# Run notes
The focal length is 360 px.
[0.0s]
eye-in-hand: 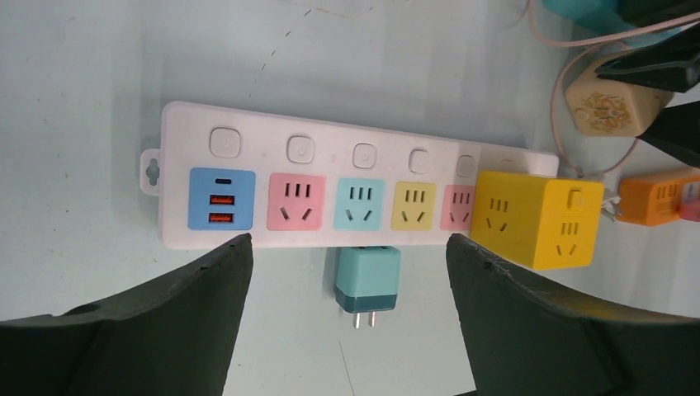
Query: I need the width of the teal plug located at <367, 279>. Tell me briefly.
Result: Maybe 4.5 centimetres.
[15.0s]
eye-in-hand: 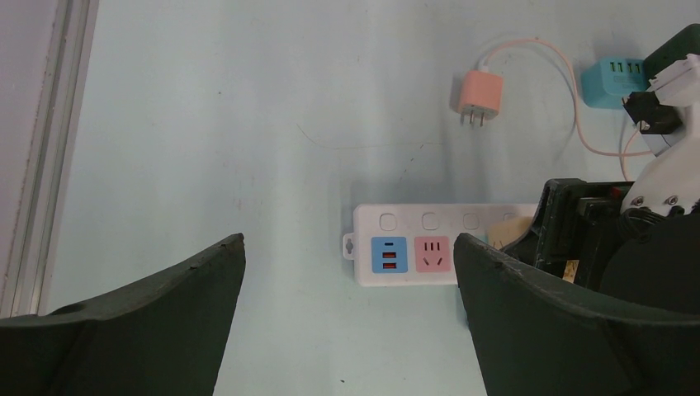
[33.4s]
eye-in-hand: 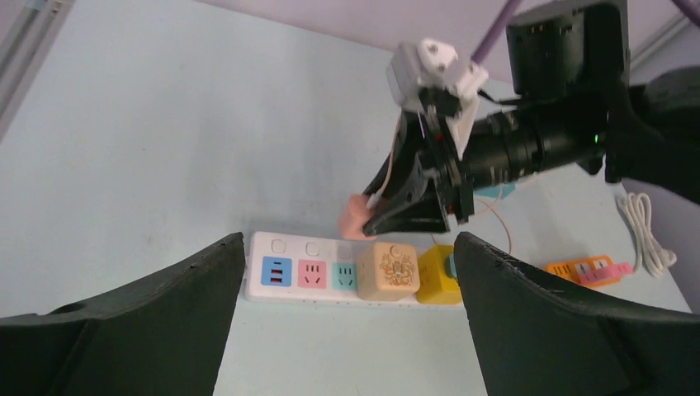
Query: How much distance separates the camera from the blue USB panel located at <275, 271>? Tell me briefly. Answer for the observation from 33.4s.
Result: Approximately 41.2 centimetres.
